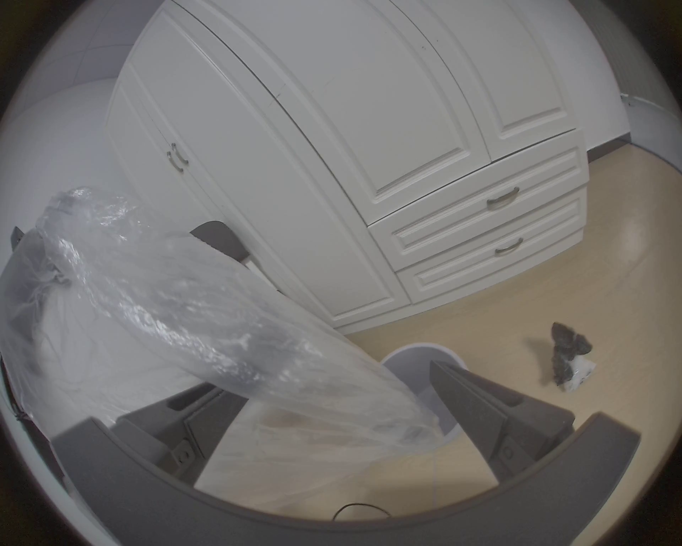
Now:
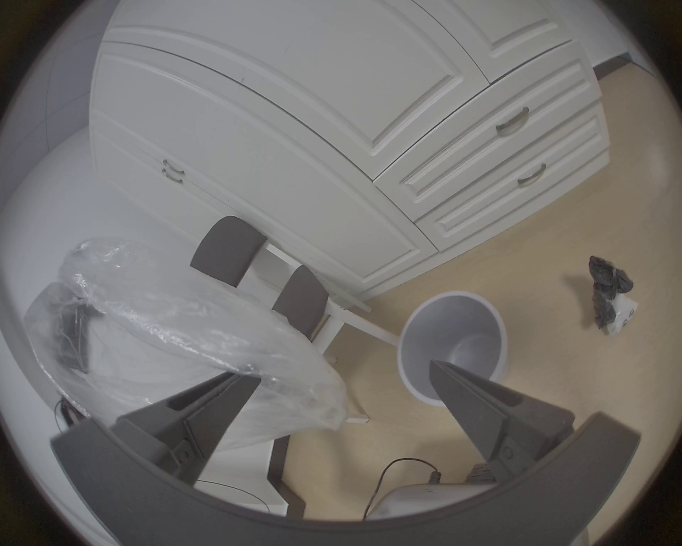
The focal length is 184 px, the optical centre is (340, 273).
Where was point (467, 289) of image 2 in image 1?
[434, 342]
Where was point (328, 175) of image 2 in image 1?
[328, 210]
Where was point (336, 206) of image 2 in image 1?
[327, 241]
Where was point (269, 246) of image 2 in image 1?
[249, 263]
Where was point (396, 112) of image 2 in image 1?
[405, 170]
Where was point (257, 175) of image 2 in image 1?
[259, 190]
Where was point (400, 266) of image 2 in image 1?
[373, 310]
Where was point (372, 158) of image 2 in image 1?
[372, 206]
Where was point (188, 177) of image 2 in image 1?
[191, 169]
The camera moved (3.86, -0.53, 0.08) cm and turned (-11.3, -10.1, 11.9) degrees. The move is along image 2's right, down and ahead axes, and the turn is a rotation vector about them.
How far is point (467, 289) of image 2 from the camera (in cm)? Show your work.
Match in image 1: (434, 342)
Lens distortion: too large to triangulate
Depth ~ 55.6 cm
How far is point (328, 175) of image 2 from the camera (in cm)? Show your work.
Match in image 1: (328, 210)
Lens distortion: too large to triangulate
Depth ~ 48.3 cm
